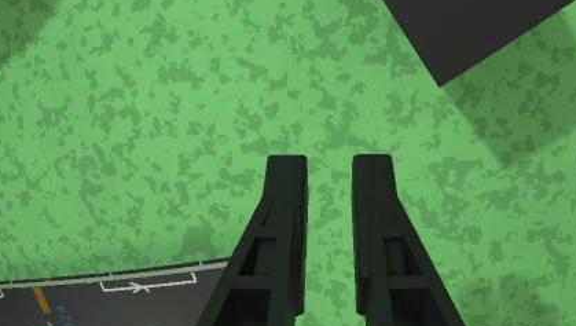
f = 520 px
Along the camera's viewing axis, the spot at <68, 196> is 0.21 metres out.
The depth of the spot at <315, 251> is 0.20 metres.
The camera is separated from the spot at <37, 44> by 0.20 metres.
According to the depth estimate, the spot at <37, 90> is 0.20 metres from the camera.
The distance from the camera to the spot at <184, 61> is 0.19 metres.
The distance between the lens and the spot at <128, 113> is 0.20 metres.
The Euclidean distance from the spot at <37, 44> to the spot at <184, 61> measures 0.07 metres.
